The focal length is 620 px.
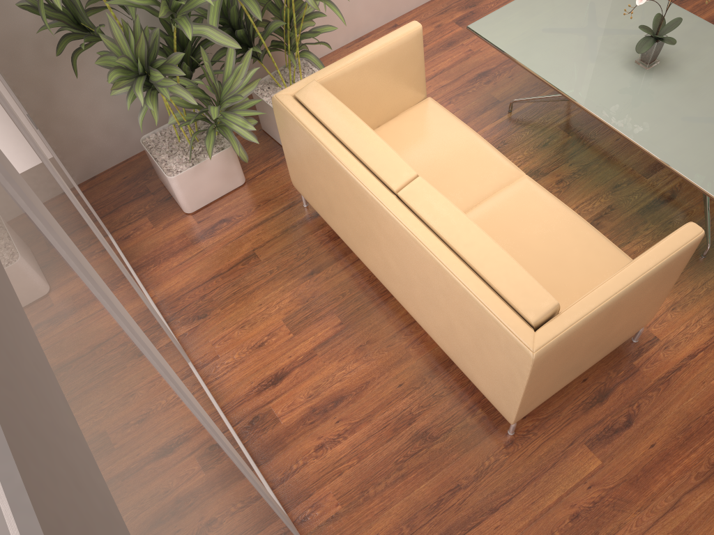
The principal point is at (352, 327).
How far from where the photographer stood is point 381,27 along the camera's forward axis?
4.40m

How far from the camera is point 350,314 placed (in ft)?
10.5

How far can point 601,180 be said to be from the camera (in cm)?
348

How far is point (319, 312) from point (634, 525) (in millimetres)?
1744

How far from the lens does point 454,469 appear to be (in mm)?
2728

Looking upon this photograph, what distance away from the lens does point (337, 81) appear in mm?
2994

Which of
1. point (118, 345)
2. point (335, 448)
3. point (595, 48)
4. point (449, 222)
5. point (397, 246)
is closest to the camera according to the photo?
point (118, 345)

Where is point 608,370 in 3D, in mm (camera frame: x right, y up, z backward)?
(1202, -206, -2892)

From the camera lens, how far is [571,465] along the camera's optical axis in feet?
8.81

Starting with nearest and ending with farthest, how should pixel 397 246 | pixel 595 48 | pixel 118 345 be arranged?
pixel 118 345, pixel 397 246, pixel 595 48

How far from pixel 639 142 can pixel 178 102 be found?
2.31m

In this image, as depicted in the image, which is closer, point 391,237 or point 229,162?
point 391,237

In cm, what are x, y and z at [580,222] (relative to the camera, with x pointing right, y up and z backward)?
(104, 48, -282)

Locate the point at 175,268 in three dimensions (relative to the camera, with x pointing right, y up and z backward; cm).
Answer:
(-100, 33, -346)

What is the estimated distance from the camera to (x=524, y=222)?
2.85m

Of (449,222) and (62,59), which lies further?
(62,59)

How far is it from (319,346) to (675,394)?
168 centimetres

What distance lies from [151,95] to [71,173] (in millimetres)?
1165

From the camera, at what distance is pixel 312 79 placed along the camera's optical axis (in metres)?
2.95

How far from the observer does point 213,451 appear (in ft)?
3.86

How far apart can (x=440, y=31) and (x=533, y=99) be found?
1019 mm

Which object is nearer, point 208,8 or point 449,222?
point 449,222

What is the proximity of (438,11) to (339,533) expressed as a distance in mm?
3692
